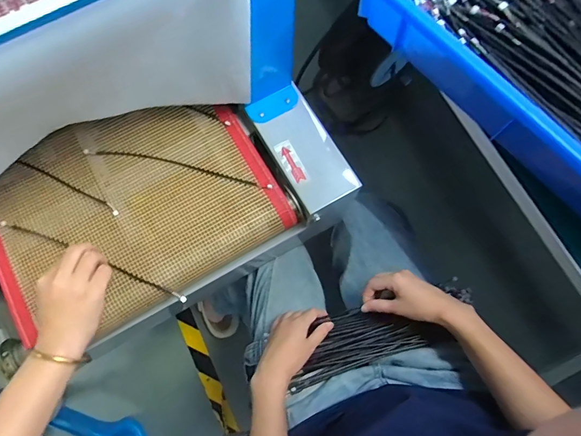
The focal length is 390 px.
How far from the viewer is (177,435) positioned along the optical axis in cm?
100.5

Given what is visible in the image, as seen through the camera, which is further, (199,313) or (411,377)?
(199,313)

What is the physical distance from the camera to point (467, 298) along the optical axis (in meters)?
0.584

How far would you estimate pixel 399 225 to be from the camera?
0.685 metres

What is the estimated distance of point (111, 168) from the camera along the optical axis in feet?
1.819

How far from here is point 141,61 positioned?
1.513ft

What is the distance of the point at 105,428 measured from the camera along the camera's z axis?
0.913 metres

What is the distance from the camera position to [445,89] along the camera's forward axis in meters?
0.438

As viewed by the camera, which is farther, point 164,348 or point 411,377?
point 164,348

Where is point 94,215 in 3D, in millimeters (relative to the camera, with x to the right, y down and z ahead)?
(-274, -4, 534)

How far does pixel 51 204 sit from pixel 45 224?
29 mm

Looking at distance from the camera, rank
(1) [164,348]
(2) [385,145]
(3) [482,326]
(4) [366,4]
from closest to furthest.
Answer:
(4) [366,4]
(3) [482,326]
(1) [164,348]
(2) [385,145]

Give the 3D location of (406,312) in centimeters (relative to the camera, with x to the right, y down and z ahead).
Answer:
(15.3, 12.5, 52.8)

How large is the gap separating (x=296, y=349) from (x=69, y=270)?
295 millimetres

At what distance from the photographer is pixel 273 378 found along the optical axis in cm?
49.1

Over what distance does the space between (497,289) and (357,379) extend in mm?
654

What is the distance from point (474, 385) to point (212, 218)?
413 mm

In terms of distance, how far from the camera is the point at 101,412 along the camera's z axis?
1.015 meters

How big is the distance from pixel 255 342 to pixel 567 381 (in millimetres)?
798

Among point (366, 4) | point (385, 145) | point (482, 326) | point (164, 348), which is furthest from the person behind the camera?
point (385, 145)

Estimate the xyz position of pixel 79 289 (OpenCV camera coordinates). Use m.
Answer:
(-0.244, 0.082, 0.439)

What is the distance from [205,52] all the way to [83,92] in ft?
0.547
